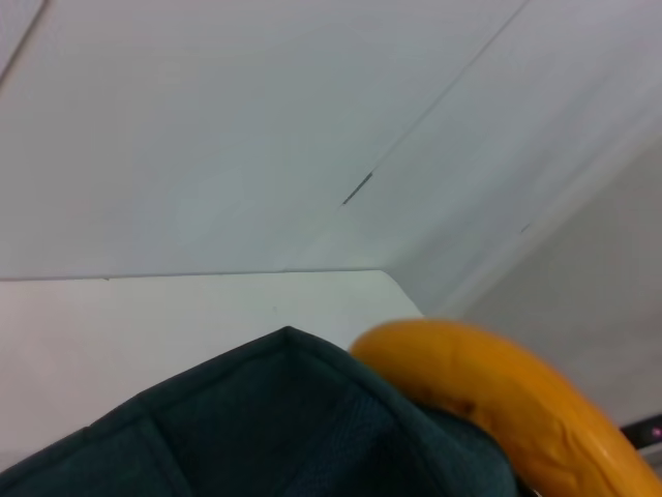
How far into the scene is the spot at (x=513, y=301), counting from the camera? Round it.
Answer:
Somewhere near 1.53 metres.
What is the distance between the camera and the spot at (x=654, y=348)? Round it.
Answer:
That's 1.41 metres.
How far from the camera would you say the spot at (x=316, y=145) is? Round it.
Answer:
Looks like 0.50 metres.
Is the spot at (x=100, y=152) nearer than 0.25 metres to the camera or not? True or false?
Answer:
False.
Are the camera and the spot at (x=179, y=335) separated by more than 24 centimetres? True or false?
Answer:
True.
